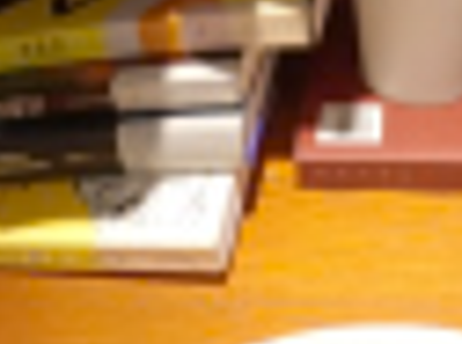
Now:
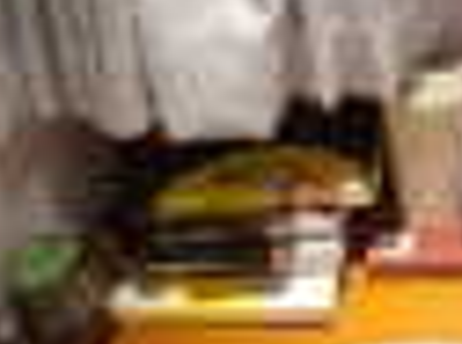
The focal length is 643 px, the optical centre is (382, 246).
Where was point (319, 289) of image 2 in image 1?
[202, 207]
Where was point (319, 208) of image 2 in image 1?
[210, 54]
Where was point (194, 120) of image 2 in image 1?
out of view
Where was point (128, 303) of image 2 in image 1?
out of view
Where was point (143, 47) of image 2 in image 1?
out of view
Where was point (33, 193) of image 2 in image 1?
out of view
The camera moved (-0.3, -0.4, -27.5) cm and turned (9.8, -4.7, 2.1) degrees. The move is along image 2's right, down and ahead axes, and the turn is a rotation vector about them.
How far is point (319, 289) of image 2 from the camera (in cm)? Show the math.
In image 1: (202, 207)
Lens distortion: too large to triangulate
Estimated depth: about 56.4 cm
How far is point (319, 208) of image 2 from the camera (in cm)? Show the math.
In image 1: (210, 54)
Lens distortion: too large to triangulate
Estimated depth: about 57.5 cm
